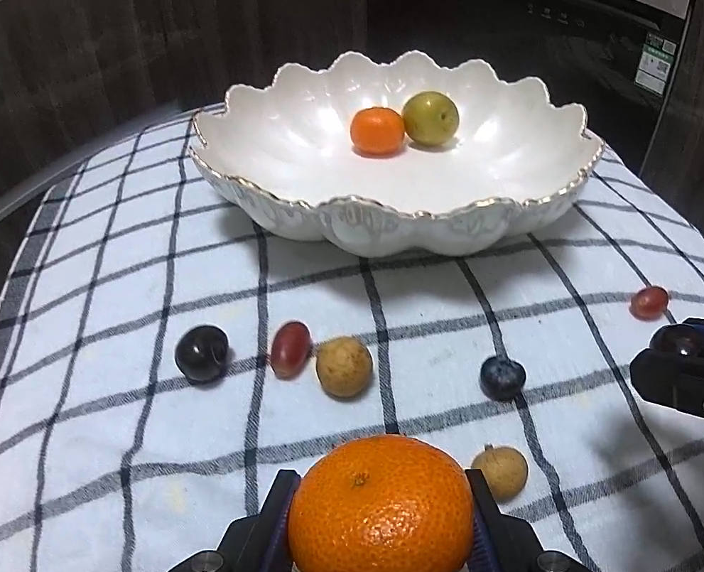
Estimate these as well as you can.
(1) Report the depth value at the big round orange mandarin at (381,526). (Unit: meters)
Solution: It's 0.077 m away.
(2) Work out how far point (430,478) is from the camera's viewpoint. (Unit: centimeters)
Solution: Point (430,478) sits about 8.8 cm away.
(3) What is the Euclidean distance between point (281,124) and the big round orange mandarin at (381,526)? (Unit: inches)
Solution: About 13.6 in.
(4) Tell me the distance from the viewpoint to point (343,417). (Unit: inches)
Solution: Roughly 7.4 in from the viewpoint.
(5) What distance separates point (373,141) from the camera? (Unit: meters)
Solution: About 0.336 m from the camera.
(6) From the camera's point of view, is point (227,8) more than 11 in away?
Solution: yes
